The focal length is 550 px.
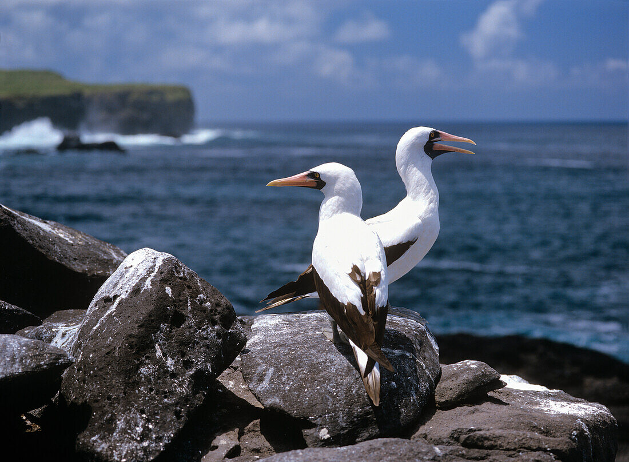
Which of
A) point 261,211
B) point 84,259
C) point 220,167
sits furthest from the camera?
point 220,167

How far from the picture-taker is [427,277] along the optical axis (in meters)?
18.7

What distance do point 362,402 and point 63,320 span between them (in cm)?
322

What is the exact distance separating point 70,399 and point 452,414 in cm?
295

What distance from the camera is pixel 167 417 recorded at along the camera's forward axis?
12.7 ft

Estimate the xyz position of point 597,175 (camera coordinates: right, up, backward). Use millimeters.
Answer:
(24989, 4867, -48875)

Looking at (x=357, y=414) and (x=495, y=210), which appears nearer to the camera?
(x=357, y=414)

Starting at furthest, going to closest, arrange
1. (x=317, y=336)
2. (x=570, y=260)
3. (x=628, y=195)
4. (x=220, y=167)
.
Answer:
(x=220, y=167) → (x=628, y=195) → (x=570, y=260) → (x=317, y=336)

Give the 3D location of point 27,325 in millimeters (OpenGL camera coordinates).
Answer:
(-2649, -873, -5109)

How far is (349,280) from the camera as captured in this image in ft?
13.5

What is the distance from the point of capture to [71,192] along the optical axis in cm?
3569

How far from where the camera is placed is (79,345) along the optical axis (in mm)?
4273

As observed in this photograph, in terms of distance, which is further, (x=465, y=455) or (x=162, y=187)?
(x=162, y=187)

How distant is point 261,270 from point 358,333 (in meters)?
15.4

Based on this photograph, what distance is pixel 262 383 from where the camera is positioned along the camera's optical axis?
14.3 ft

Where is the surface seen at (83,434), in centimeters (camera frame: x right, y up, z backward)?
(-156, -138, -375)

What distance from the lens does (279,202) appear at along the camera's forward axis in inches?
1294

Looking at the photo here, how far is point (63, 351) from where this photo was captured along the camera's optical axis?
12.6ft

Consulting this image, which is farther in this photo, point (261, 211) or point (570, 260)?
point (261, 211)

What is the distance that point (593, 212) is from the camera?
103 ft

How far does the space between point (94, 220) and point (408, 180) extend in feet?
79.3

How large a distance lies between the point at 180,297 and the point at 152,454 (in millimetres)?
1185

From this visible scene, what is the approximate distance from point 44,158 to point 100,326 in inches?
2323
